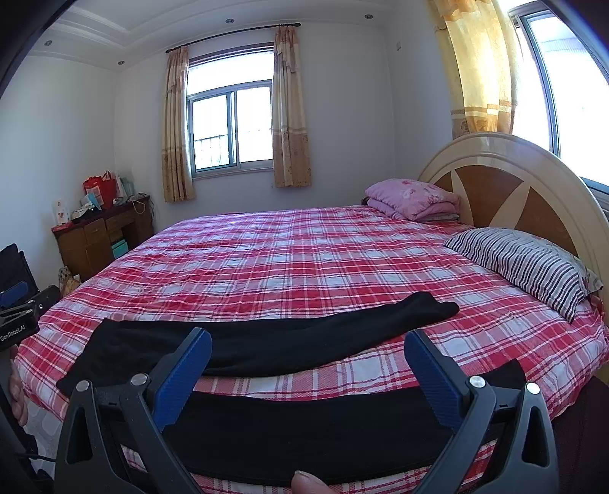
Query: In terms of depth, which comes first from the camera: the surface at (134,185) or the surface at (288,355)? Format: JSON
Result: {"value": "surface at (288,355)"}
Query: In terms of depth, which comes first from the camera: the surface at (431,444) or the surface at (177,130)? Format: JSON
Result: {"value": "surface at (431,444)"}
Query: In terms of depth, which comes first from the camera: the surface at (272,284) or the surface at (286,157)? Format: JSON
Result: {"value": "surface at (272,284)"}
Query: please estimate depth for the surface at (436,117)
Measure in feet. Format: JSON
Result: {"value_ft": 4.2}
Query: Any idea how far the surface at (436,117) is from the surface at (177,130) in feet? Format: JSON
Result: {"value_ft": 8.1}
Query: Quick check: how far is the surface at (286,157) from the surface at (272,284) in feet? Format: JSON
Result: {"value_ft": 5.9}
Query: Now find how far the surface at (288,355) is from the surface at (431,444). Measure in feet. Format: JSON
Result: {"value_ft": 0.9}
